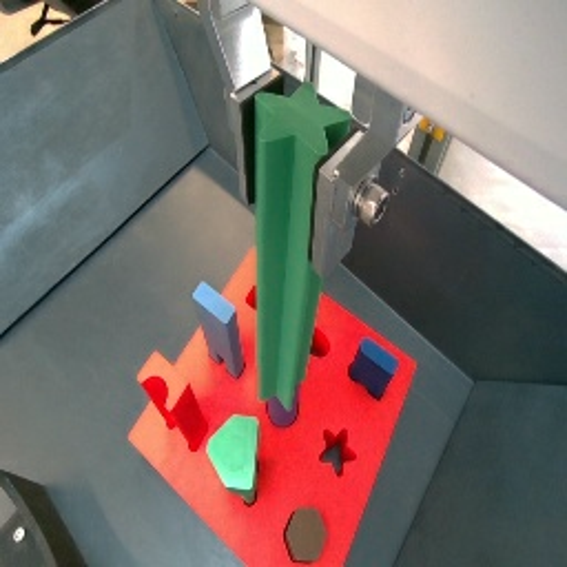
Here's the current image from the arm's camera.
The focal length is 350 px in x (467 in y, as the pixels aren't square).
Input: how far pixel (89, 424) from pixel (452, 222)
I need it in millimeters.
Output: 457 millimeters
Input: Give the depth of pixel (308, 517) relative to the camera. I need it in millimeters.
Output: 286 millimeters
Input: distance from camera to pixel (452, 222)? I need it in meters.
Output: 0.376 meters
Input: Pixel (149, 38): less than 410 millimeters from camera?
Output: No
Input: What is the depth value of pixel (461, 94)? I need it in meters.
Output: 0.066 meters
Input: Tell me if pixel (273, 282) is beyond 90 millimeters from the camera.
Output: Yes
